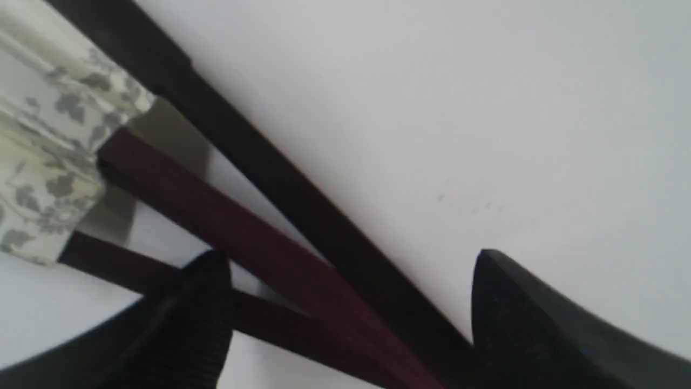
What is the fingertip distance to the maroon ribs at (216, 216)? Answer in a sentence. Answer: From the end effector fingertips to the maroon ribs at (216, 216) it is 38 mm.
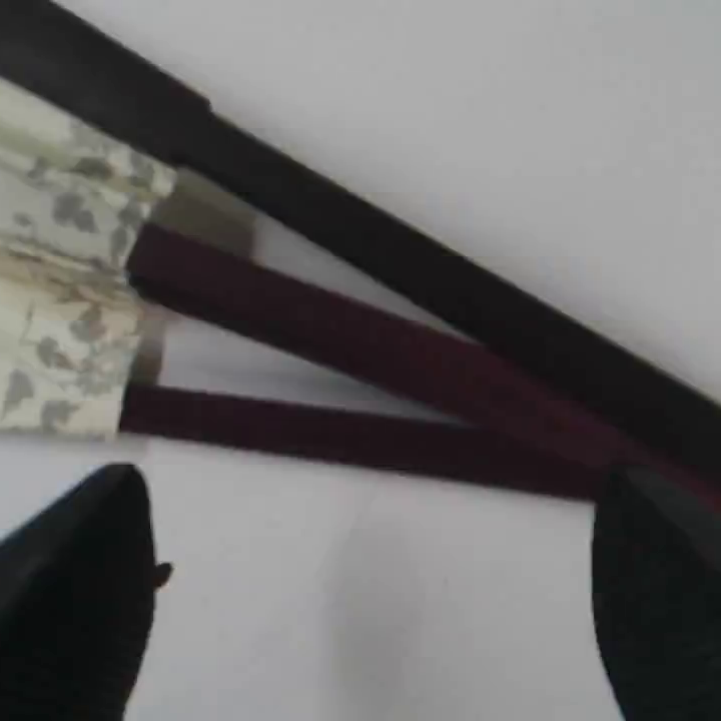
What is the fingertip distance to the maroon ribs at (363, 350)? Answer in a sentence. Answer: From the end effector fingertips to the maroon ribs at (363, 350) it is 39 mm.
